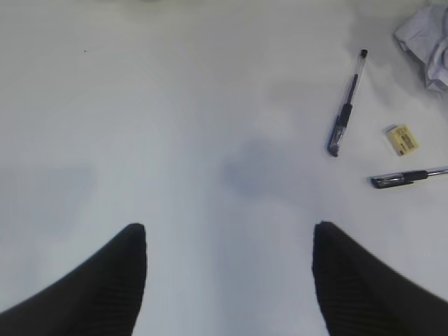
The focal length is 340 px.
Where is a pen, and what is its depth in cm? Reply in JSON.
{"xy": [346, 113], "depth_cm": 40.4}
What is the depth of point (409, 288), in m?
0.08
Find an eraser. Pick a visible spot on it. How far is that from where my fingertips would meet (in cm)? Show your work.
Where the fingertips would meet: pixel (230, 246), depth ≈ 12.0 cm
Eraser: pixel (402, 138), depth ≈ 40.2 cm
Forward = object depth - fingertip depth = 40.2 - 12.0 = 28.2 cm
Right of the fingertips ≈ 20.4 cm
Down from the fingertips ≈ -5.2 cm
Distance = sqrt(forward^2 + right^2 + down^2) = sqrt(28.2^2 + 20.4^2 + (-5.2)^2) = 35.2 cm
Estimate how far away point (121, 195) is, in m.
0.35
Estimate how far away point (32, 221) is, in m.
0.33
